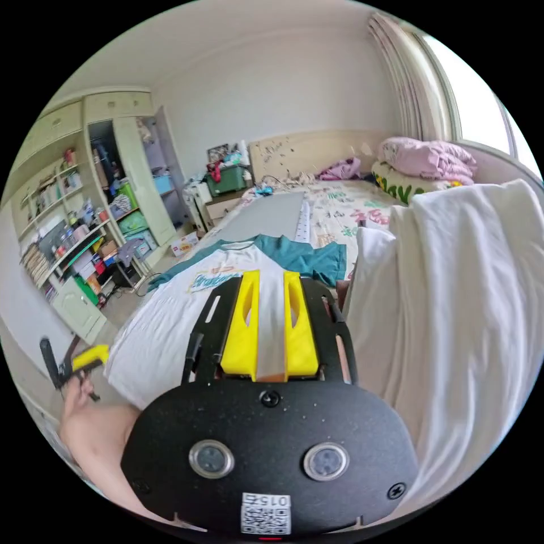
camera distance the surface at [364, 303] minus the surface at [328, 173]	-1.420 m.
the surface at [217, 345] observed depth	0.066 m.
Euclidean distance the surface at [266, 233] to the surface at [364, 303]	0.610 m.
